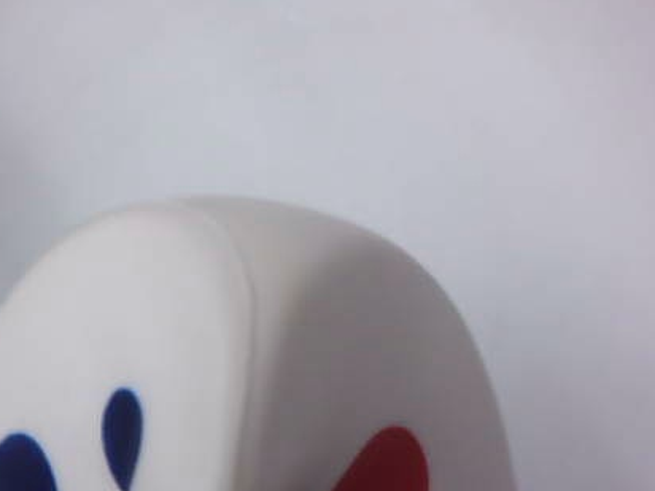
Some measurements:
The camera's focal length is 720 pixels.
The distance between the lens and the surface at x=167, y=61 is 37.5 centimeters.
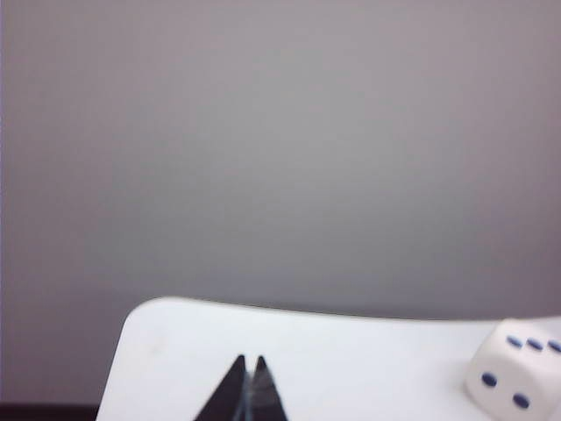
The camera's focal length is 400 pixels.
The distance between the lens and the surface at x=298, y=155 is 79.1 centimeters.
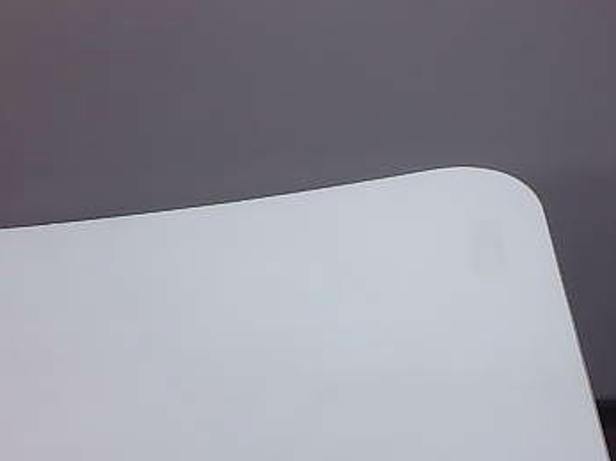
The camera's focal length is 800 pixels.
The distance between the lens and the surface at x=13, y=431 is 38.4 centimeters.
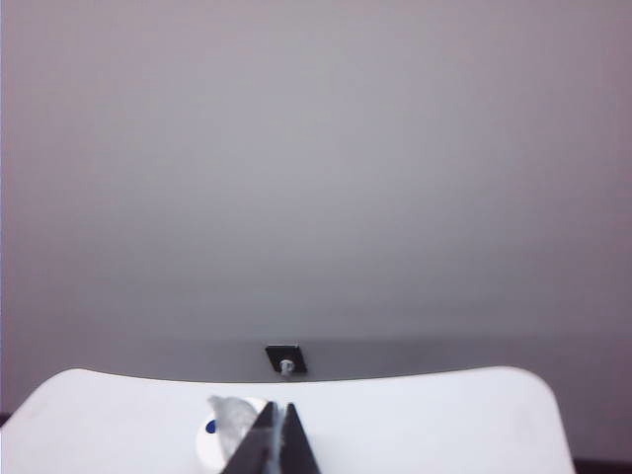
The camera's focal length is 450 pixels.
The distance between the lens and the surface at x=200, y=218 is 92.7 centimeters.
